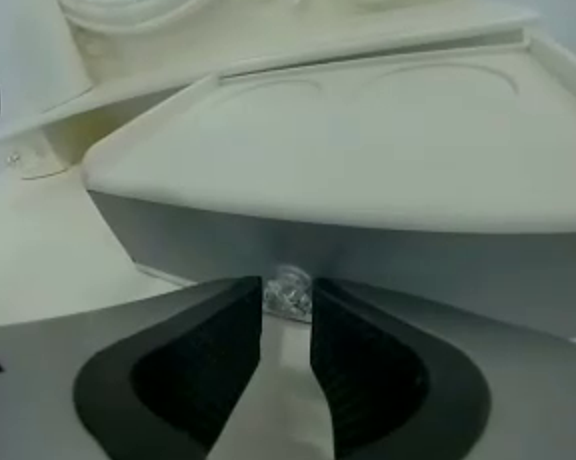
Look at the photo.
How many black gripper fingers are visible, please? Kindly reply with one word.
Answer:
Two
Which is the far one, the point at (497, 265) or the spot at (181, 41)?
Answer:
spot at (181, 41)
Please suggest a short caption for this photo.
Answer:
Gripper reaching beneath a pale ledge
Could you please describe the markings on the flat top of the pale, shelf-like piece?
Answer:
It has faint curved outlines on its otherwise plain surface.
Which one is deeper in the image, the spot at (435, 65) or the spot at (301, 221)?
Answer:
spot at (435, 65)
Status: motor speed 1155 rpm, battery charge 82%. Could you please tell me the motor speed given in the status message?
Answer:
The motor speed is 1155 rpm.
